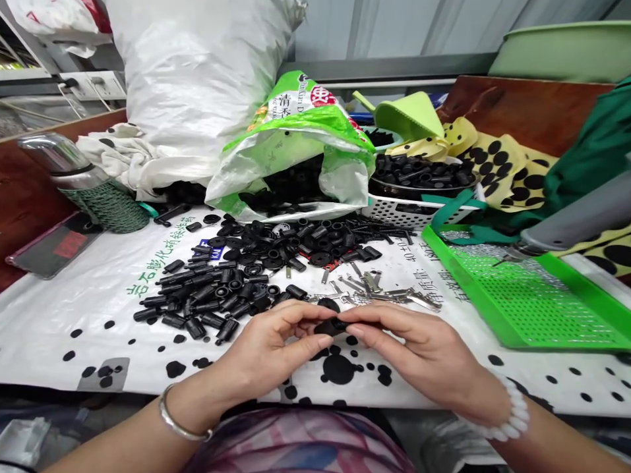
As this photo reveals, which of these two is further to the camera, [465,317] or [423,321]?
[465,317]

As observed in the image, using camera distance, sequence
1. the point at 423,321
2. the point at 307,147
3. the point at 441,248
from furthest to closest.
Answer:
the point at 441,248, the point at 307,147, the point at 423,321

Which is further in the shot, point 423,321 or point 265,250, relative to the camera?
point 265,250

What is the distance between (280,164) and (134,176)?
286 millimetres

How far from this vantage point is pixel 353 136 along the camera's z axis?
306 mm

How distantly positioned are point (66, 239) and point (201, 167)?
0.994 feet

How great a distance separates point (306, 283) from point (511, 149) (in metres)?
0.50

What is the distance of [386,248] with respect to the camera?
40.5 cm

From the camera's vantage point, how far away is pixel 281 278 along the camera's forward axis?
33.1 cm

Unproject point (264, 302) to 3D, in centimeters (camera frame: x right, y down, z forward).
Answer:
(-6.9, 11.9, 27.1)

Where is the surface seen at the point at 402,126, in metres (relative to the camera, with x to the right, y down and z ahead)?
(0.254, -0.438, 0.663)

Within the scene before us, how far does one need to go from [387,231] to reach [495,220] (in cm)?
18.1

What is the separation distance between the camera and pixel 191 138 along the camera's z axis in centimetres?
38.4

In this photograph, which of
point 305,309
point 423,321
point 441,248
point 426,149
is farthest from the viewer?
point 426,149

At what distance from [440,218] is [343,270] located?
0.20 meters

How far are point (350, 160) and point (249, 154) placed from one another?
0.16 meters

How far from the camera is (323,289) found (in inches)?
12.62

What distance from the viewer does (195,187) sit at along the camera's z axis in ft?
1.43

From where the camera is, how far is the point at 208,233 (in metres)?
0.41

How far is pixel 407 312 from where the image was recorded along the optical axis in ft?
0.61

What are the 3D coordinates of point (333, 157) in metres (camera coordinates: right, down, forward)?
(0.026, -0.163, 0.325)

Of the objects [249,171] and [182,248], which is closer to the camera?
[249,171]

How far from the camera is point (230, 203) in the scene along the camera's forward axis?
39.1 centimetres
